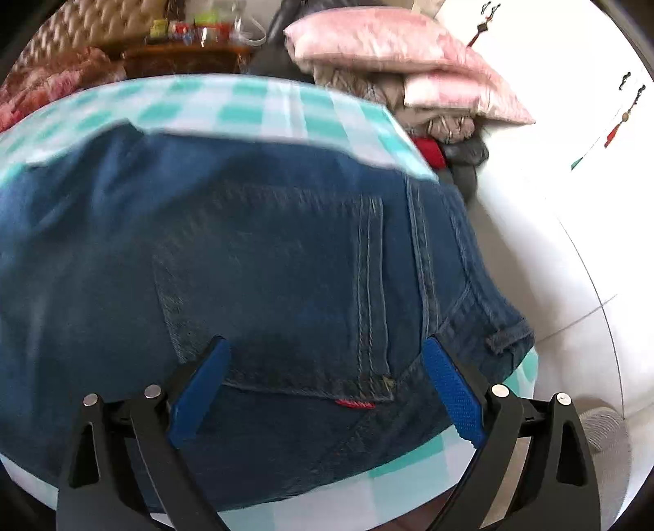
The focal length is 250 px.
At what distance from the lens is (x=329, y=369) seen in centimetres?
11.8

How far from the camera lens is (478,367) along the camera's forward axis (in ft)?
0.45

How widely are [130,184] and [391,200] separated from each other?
7.74 inches

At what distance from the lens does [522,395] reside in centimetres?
17.0

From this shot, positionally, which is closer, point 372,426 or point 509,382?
point 372,426

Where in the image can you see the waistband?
(502, 339)

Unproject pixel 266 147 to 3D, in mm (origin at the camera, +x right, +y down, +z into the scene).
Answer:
(-48, -95, 173)

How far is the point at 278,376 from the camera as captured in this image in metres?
0.11

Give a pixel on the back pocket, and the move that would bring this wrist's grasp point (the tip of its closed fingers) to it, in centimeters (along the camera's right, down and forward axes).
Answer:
[278,294], offset (-2.8, -2.4, 0.4)

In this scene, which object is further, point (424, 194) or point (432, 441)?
point (424, 194)

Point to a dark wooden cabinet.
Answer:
(184,56)

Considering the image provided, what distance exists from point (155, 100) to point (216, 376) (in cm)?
38.5

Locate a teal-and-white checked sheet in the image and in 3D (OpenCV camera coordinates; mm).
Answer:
[245,106], at (-114, -222, 275)

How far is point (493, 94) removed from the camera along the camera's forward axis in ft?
1.75

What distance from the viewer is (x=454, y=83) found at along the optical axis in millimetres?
529

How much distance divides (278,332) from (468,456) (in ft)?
0.55

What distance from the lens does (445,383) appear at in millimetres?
85

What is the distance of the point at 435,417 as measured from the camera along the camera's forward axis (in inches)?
4.58

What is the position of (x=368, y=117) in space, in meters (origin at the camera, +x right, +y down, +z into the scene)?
(0.067, -0.265, 0.373)

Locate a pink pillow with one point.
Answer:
(388, 44)

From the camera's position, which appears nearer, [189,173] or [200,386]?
[200,386]

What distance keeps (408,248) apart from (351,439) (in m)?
0.13
